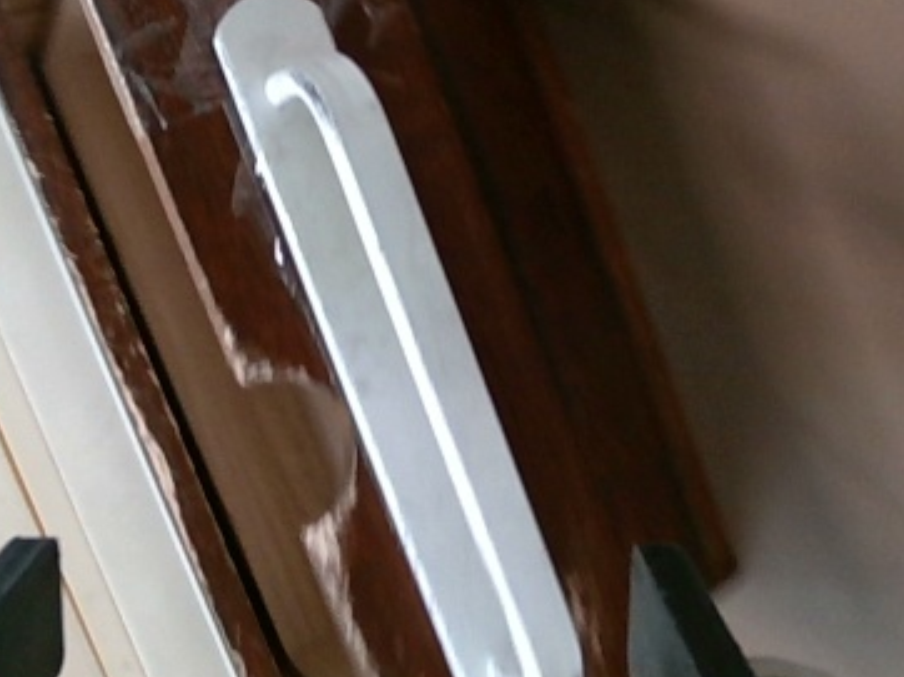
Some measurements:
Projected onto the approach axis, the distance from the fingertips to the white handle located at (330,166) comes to 8 cm.
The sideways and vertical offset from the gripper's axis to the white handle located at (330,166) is 1 cm to the left and 5 cm up.
